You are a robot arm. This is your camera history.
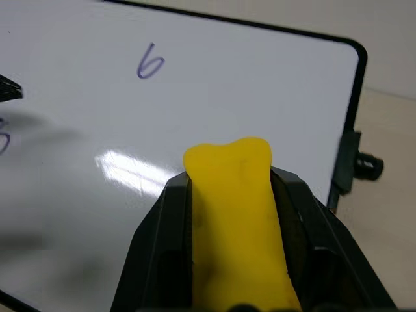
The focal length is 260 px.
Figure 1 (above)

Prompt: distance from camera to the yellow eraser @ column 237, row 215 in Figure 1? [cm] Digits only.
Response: 8.6

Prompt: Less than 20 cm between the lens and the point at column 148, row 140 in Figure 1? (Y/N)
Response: Y

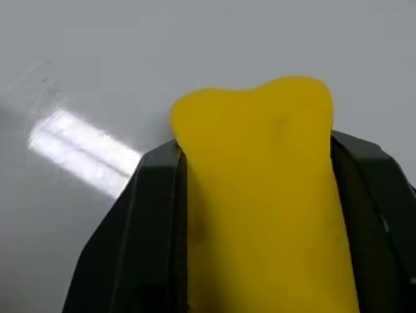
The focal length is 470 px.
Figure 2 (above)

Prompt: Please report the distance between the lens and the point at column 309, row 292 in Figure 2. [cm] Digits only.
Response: 7.9

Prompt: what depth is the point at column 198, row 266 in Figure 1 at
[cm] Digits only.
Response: 8.3

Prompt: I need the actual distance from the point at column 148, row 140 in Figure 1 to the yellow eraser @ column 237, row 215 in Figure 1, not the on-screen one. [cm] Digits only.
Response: 8.0

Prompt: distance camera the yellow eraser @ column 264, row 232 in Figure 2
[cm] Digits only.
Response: 8.5

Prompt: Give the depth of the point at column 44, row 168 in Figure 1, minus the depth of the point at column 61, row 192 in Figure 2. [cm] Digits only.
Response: 2.6

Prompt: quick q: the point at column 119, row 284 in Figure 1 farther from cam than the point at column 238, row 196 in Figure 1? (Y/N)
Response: N

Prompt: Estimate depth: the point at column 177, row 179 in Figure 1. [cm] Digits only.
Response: 9.3

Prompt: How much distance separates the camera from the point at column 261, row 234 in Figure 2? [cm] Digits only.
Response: 8.5

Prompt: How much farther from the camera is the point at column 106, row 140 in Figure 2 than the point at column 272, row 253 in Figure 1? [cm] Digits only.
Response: 4.5

